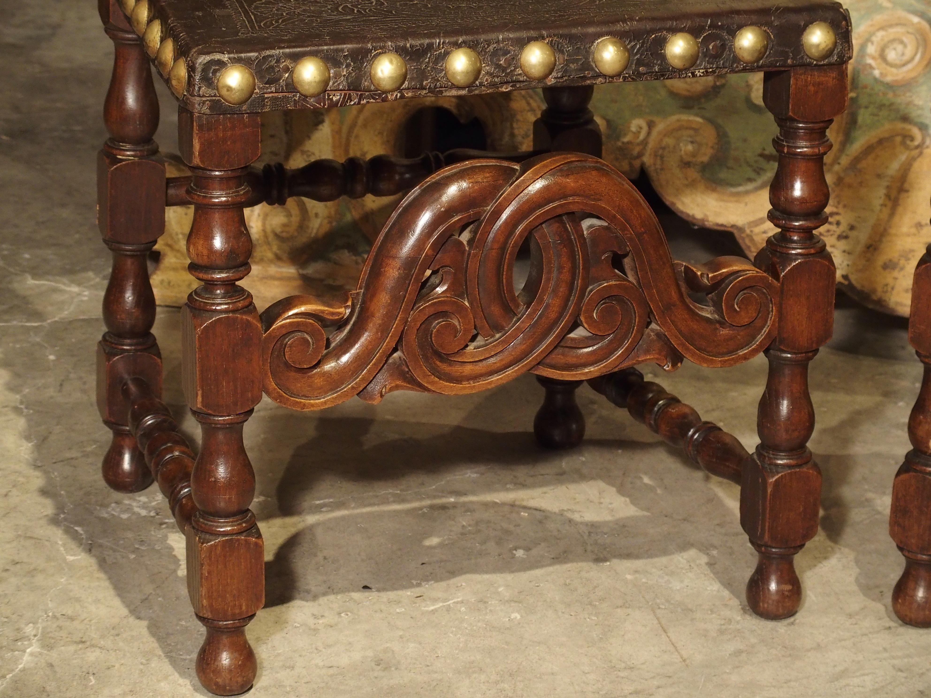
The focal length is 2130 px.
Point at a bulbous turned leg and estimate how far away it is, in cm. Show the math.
Pixel: (127, 245)
Edges: (119, 10), (127, 491)
Apparent span = √((127 - 119)² + (491 - 10)²) = 481 px
True span ≈ 41.8 cm
Depth = focal length × true span / apparent span = 2130 × 41.8 / 481 = 185.1 cm
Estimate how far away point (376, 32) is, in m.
1.508
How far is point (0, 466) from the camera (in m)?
2.002
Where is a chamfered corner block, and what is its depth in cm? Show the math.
Pixel: (225, 573)
Edges: (219, 535), (234, 620)
Apparent span = √((234 - 219)² + (620 - 535)²) = 86 px
True span ≈ 6.5 cm
Depth = focal length × true span / apparent span = 2130 × 6.5 / 86 = 161.0 cm
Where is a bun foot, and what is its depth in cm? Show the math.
Pixel: (775, 583)
Edges: (773, 620), (776, 548)
Apparent span = √((776 - 773)² + (620 - 548)²) = 72 px
True span ≈ 5.9 cm
Depth = focal length × true span / apparent span = 2130 × 5.9 / 72 = 174.5 cm
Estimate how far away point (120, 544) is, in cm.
186.4
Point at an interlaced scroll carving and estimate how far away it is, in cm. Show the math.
Pixel: (496, 325)
Edges: (265, 325), (768, 276)
Apparent span = √((768 - 265)² + (325 - 276)²) = 505 px
True span ≈ 37.8 cm
Depth = focal length × true span / apparent span = 2130 × 37.8 / 505 = 159.4 cm
